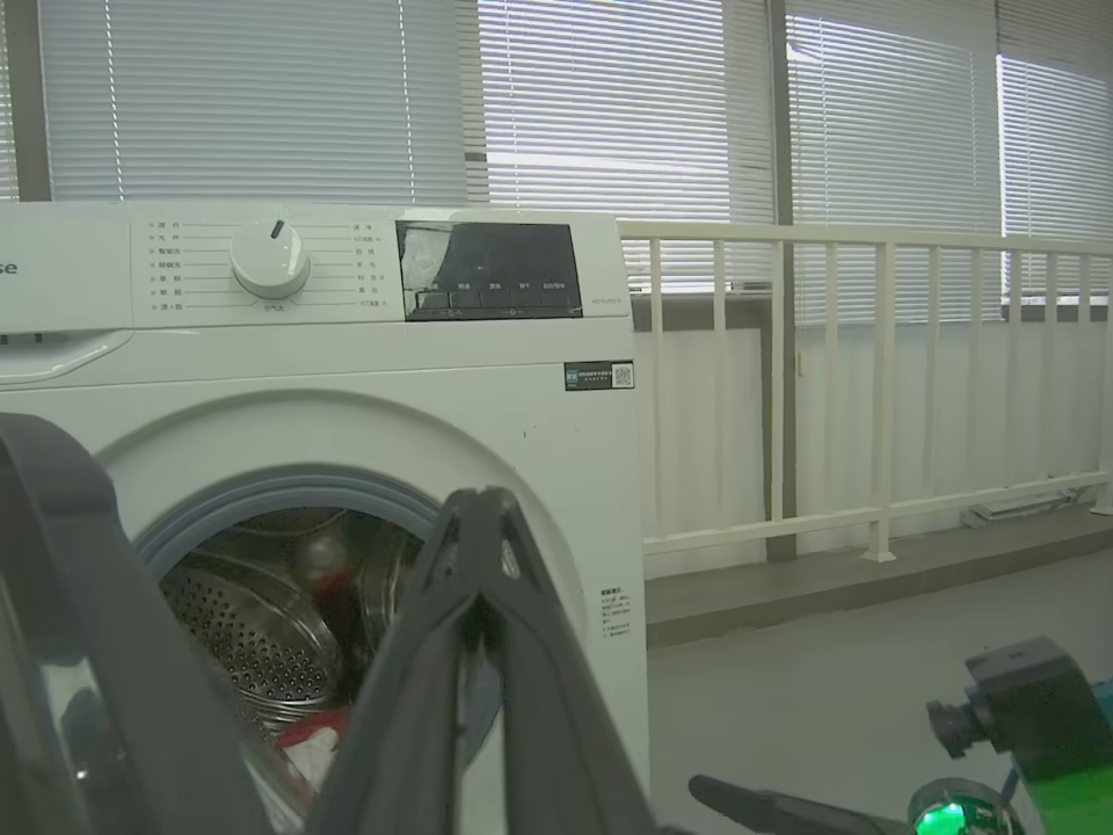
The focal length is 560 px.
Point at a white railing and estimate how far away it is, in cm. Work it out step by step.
Location: (1077, 256)
Endpoints: (909, 514), (915, 230)
Size in the image = sqrt((915 - 909)^2 + (514 - 230)^2) = 284 px
True size: about 84.7 cm
Depth = focal length * true size / size in the image = 560 * 84.7 / 284 = 167.0 cm
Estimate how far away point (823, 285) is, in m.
1.620
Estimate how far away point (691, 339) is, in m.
1.639
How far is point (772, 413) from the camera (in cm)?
168.1
